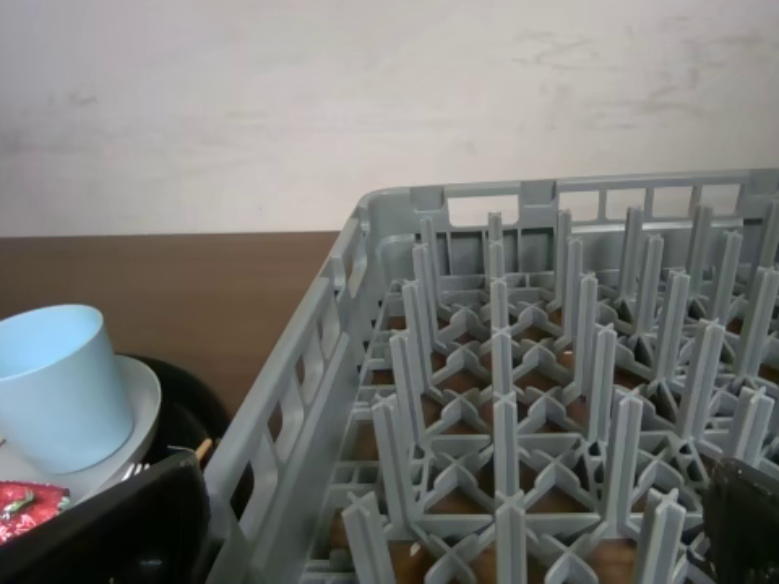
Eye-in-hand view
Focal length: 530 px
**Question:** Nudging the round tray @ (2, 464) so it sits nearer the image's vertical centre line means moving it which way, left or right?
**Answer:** right

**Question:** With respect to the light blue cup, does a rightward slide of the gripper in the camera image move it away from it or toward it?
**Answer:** away from it

